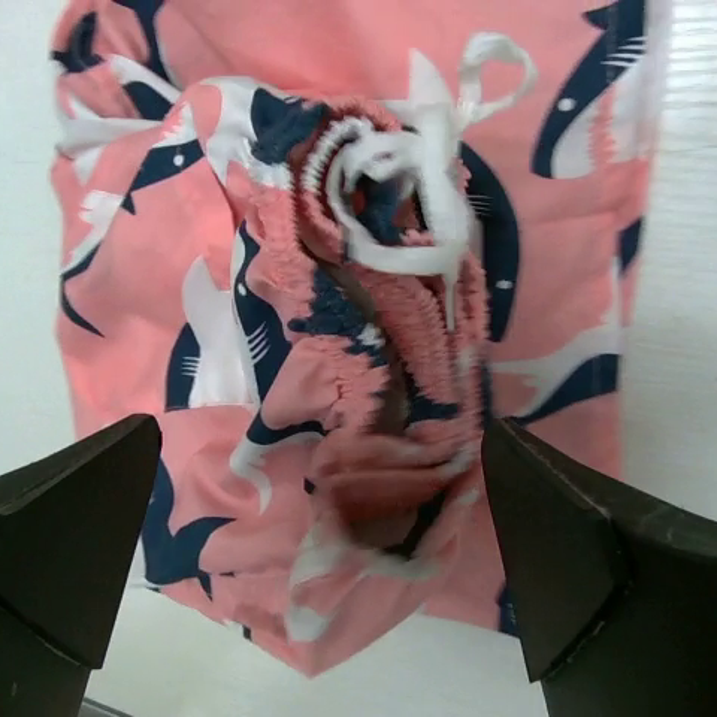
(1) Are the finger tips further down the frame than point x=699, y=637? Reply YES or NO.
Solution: NO
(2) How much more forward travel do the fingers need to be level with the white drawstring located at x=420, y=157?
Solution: About 71 millimetres
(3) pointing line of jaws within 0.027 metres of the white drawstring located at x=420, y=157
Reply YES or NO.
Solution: NO
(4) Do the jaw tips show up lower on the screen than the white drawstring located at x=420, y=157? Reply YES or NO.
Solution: YES
